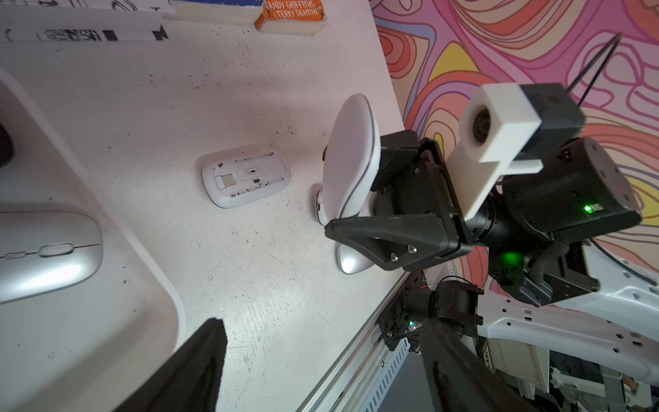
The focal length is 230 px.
Input: Distance of the surface at (216, 162) relative to the surface at (57, 112)? Roughly is fine.
Output: 12 centimeters
Input: What's the z-distance of the surface at (57, 112) from the camera? Roughly is fine.
Output: 19 centimeters
Input: Distance between the surface at (537, 278) and the surface at (147, 24) please
Roughly is fine.
Output: 45 centimeters
